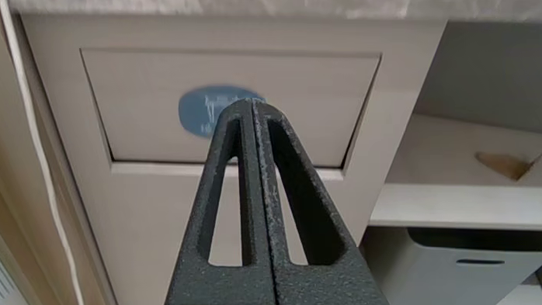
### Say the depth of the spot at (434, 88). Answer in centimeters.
about 85.4 centimeters

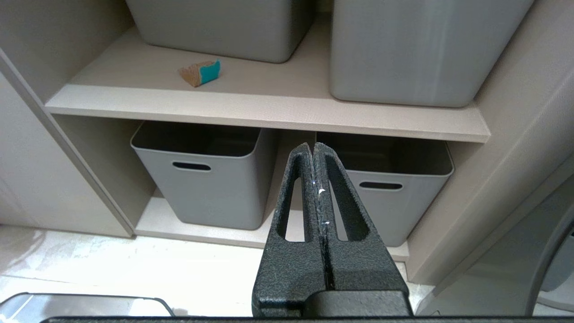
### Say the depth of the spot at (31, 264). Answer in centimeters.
about 73.9 centimeters

